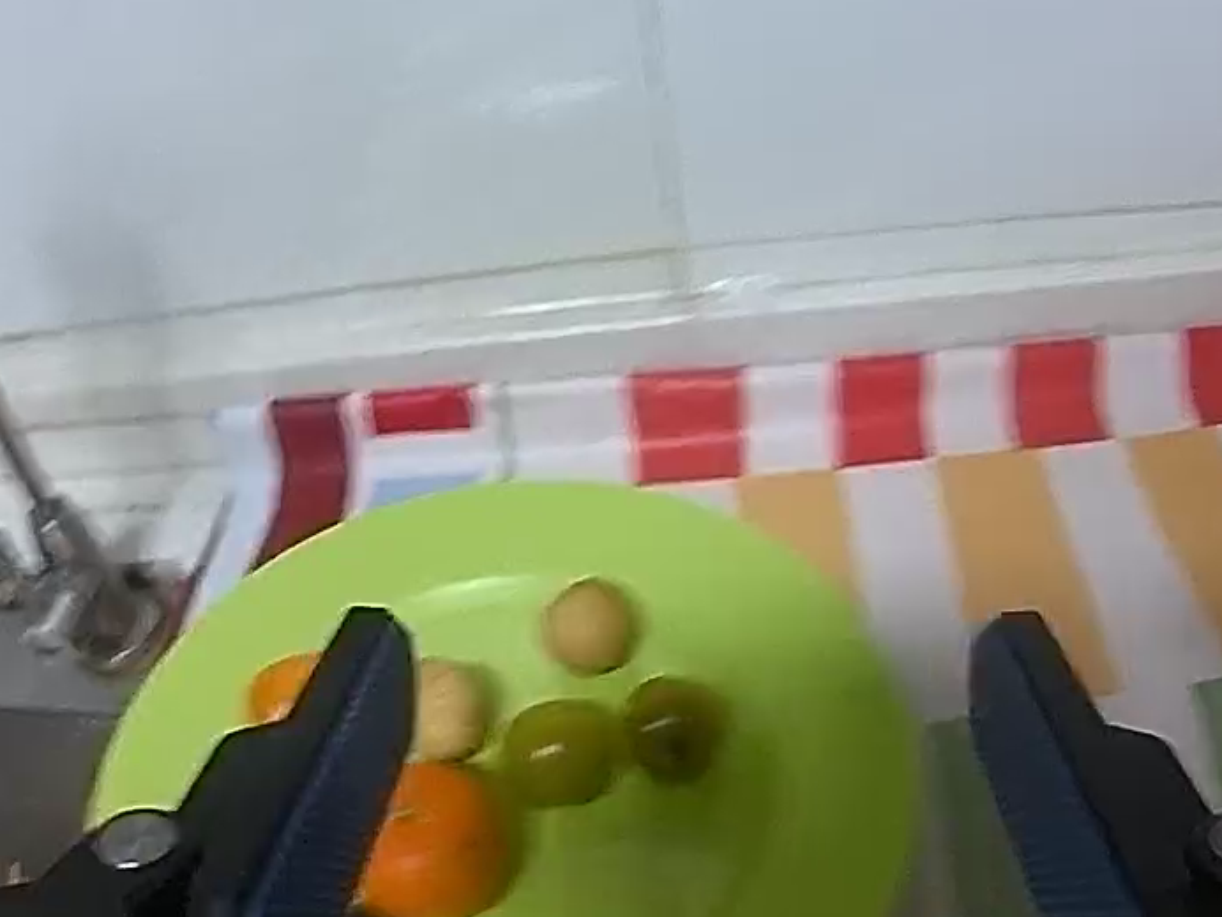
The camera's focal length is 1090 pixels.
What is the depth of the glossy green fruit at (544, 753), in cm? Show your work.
Real span ≈ 3.1 cm
Edges: (500, 753), (622, 753)
Apparent span = 622 - 500 = 122 px
Distance = focal length * real span / apparent span = 1090 * 3.1 / 122 = 27.7 cm
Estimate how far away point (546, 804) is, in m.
0.260
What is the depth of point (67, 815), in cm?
28.7
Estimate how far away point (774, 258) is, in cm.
38.2
